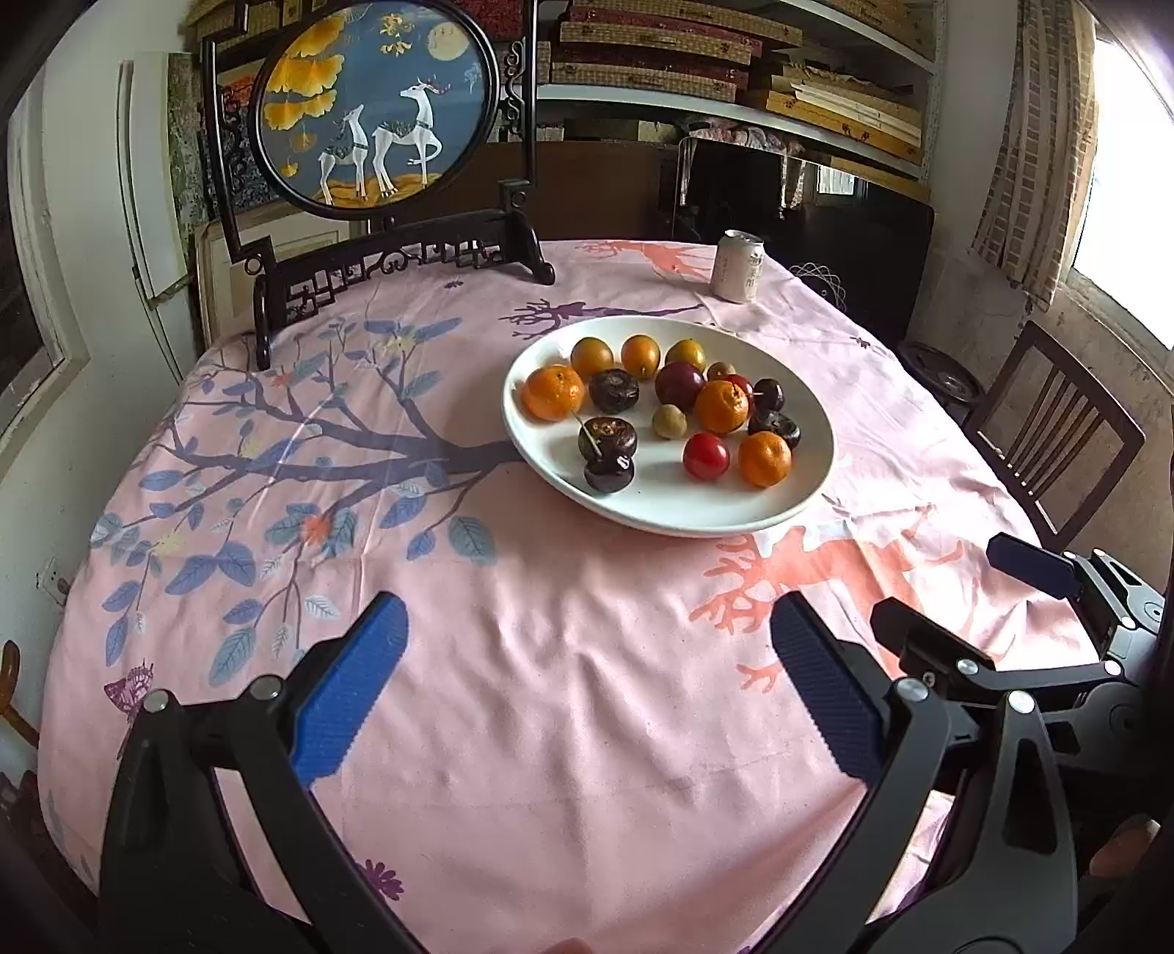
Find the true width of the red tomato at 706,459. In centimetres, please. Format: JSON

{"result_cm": 3.1}

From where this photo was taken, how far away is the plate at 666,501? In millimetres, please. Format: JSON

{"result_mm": 291}

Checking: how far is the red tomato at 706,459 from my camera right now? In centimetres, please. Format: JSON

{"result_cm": 29.1}

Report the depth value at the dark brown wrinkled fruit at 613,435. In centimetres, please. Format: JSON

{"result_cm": 29.0}

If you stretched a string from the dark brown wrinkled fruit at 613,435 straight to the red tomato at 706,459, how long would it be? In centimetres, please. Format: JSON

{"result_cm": 6.4}

